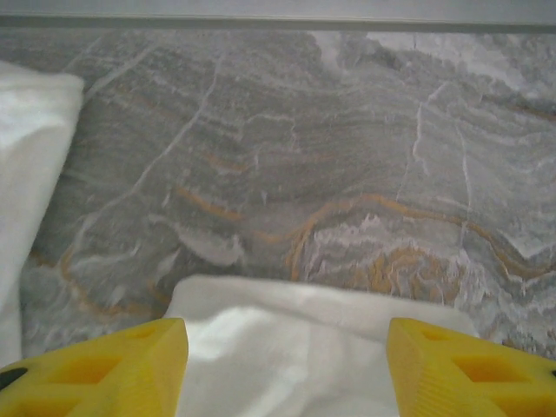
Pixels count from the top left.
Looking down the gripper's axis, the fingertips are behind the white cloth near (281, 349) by 0.038 m.
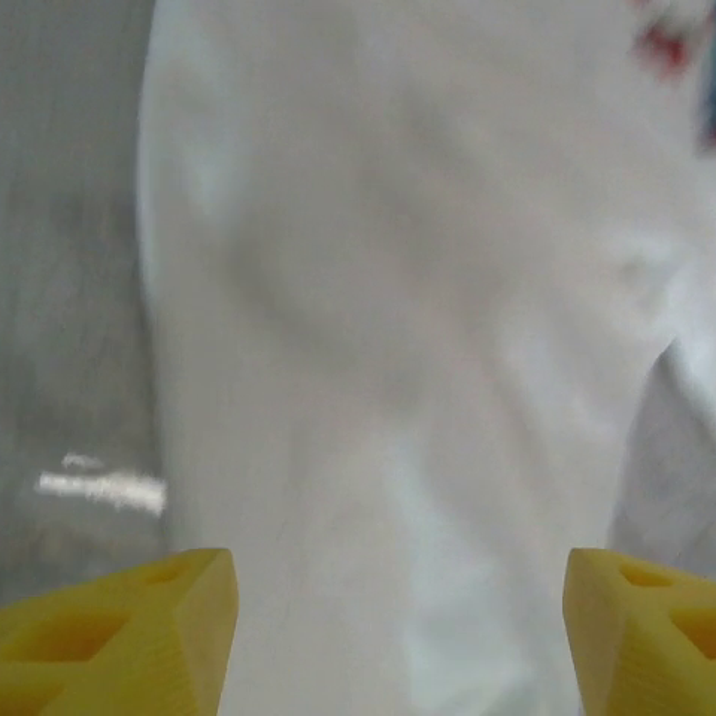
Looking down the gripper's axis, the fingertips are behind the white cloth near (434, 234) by 0.102 m.
